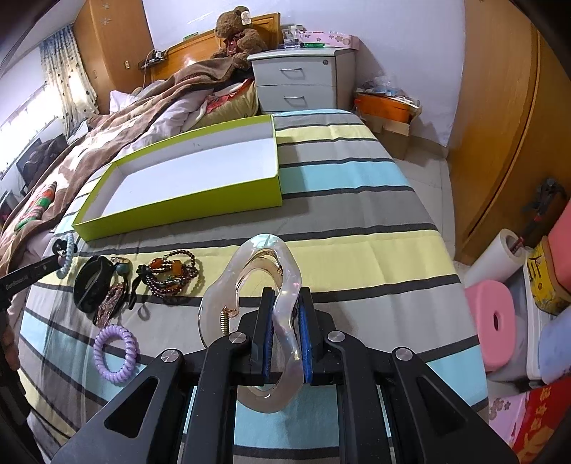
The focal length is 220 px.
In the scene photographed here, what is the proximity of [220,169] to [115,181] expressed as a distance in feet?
0.67

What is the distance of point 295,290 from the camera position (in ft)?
0.36

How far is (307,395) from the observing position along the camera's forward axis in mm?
104

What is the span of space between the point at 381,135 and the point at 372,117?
10.9 cm

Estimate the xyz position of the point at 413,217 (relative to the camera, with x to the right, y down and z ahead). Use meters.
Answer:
(0.115, -0.020, 0.171)

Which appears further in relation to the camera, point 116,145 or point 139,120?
point 139,120

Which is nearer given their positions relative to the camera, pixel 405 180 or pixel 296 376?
pixel 296 376

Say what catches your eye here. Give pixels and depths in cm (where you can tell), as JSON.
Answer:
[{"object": "purple spiral tie", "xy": [116, 353]}, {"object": "bead bracelet", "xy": [171, 275]}, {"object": "pink stool", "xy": [496, 321]}, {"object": "black band", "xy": [93, 282]}, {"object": "nightstand", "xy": [299, 82], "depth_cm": 76.3}, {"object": "box", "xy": [178, 210], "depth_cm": 18.9}]

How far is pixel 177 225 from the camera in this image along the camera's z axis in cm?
20.1

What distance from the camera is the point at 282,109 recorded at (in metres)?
0.91

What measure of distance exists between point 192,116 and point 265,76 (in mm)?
378

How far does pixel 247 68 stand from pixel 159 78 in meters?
1.35

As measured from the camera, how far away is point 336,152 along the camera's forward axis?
0.24 meters

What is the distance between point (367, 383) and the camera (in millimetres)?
54

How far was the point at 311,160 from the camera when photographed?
0.24 meters

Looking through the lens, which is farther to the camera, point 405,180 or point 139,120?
point 139,120

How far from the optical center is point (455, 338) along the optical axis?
0.344 ft

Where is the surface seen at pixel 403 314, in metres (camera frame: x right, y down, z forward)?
(0.080, 0.049, 0.125)
